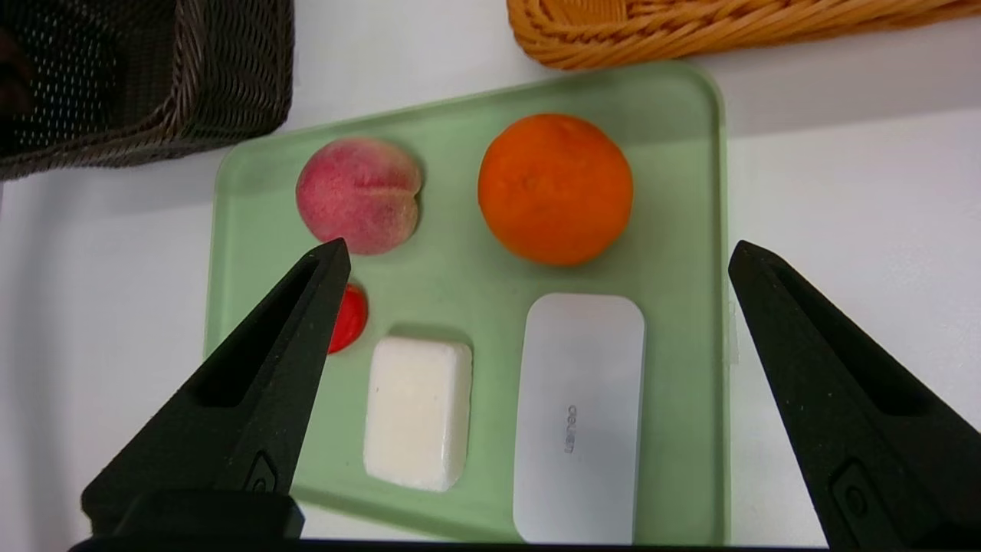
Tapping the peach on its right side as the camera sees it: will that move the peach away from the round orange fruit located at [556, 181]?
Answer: yes
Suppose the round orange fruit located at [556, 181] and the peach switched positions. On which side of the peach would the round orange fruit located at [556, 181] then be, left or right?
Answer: left
